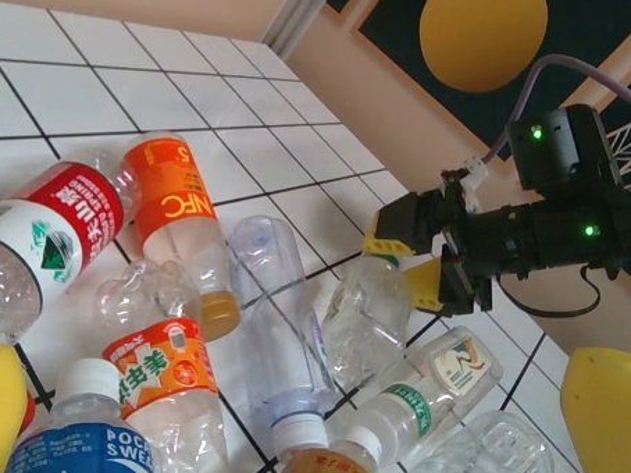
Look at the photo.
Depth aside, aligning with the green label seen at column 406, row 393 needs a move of 83 mm right and 239 mm down.
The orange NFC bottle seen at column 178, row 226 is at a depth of 379 mm.
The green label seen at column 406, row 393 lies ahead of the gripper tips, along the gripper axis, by 209 mm.
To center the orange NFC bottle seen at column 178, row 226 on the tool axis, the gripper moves 76 mm left and 129 mm down.
